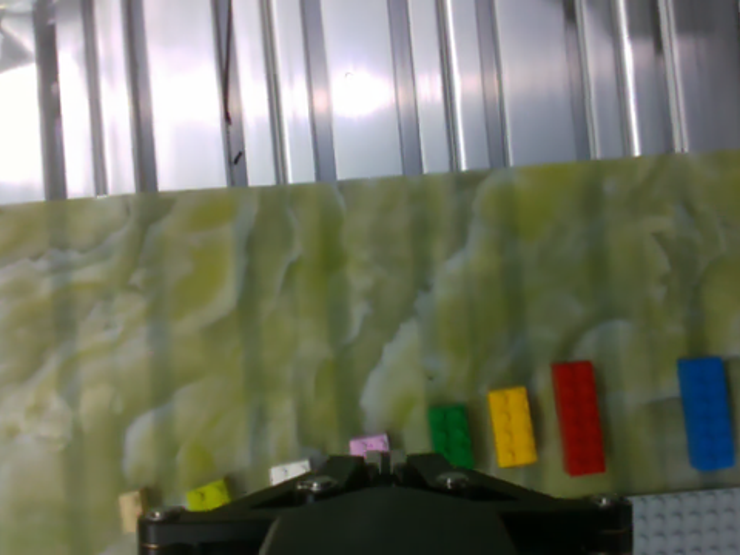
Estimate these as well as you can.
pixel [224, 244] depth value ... 314 mm
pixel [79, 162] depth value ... 317 mm
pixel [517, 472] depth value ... 308 mm
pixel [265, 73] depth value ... 318 mm
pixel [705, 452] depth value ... 299 mm
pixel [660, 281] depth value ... 311 mm
